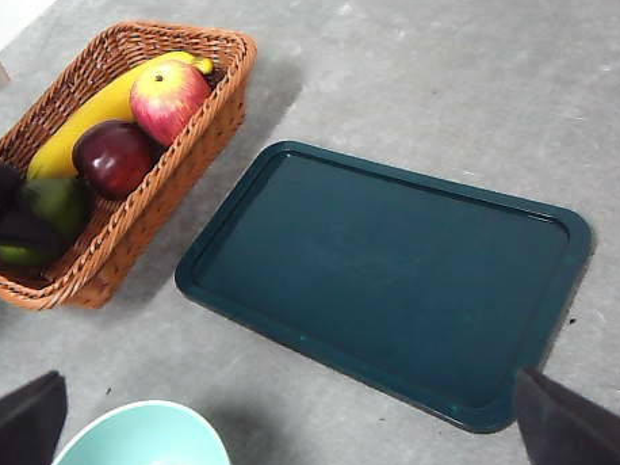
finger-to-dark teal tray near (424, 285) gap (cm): 30.0
